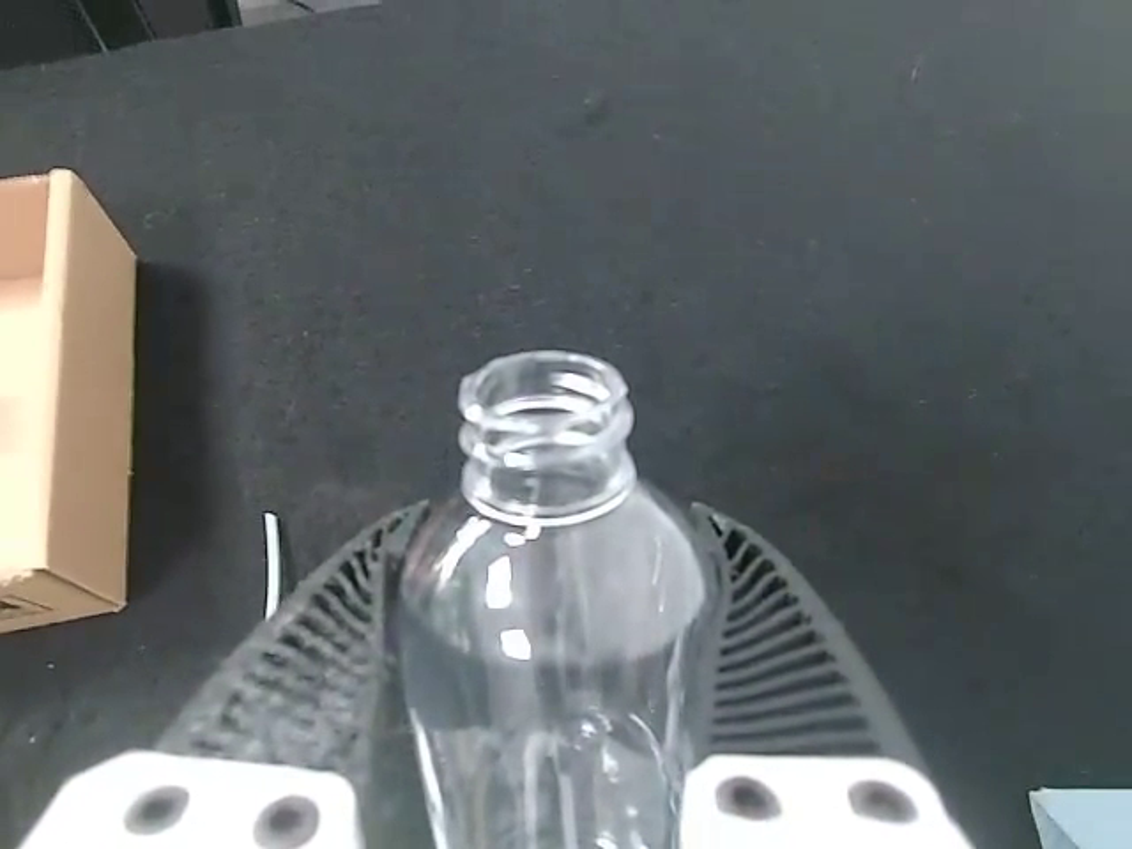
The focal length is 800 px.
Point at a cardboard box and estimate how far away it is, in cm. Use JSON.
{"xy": [64, 257], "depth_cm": 28.2}
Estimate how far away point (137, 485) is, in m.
0.300
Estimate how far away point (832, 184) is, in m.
0.355
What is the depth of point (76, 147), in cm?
37.4
